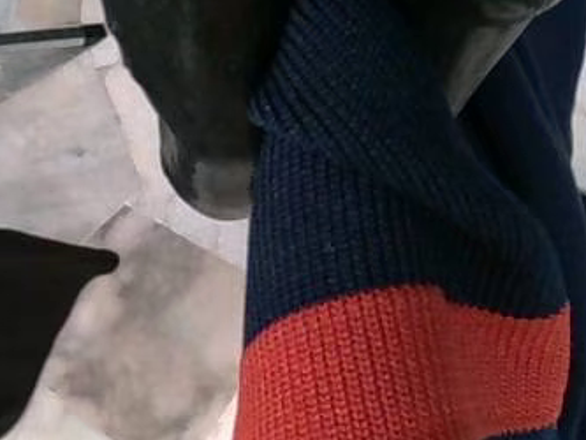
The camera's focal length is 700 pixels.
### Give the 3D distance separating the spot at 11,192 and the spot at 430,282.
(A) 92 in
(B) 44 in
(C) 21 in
(B) 44 in

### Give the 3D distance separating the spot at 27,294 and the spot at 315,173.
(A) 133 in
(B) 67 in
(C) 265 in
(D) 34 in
(D) 34 in

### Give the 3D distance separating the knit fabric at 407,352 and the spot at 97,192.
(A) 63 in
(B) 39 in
(B) 39 in

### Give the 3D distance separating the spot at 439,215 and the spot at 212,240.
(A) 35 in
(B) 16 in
(A) 35 in

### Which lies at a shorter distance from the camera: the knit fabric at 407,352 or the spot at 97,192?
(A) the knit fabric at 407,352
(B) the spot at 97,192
(A) the knit fabric at 407,352

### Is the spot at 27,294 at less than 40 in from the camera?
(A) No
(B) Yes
(B) Yes

